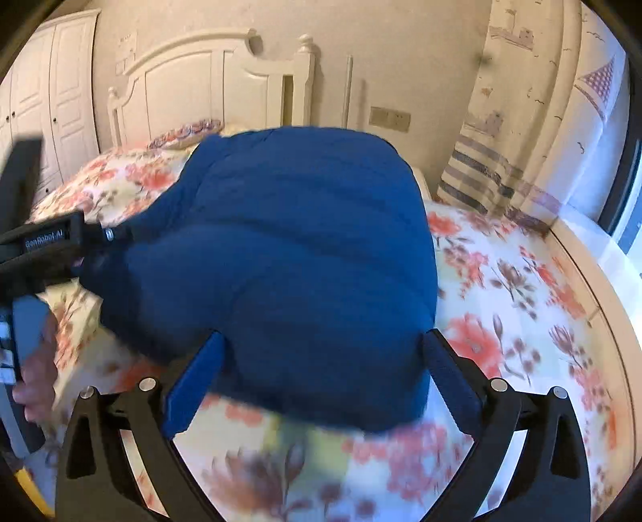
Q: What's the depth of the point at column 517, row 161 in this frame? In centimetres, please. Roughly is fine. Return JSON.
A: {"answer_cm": 44}
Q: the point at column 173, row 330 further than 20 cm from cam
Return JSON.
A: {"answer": false}
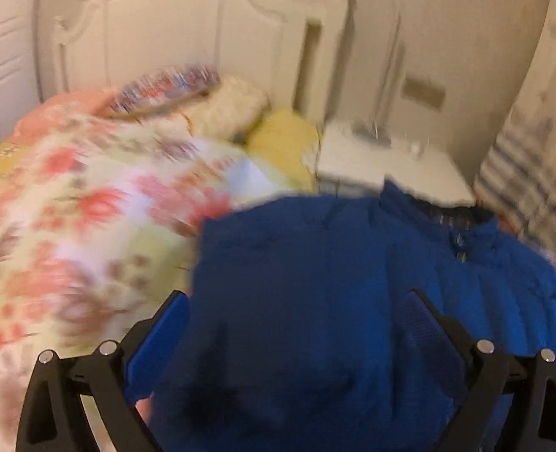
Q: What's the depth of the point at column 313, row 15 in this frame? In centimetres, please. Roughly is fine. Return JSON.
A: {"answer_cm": 64}
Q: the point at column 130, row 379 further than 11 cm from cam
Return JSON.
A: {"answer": false}
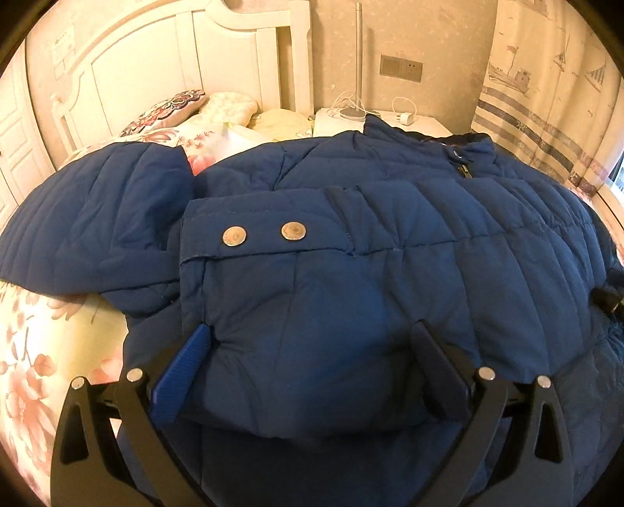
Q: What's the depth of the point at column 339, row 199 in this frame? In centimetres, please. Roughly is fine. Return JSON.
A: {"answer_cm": 14}
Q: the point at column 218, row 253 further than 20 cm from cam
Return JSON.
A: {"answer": false}
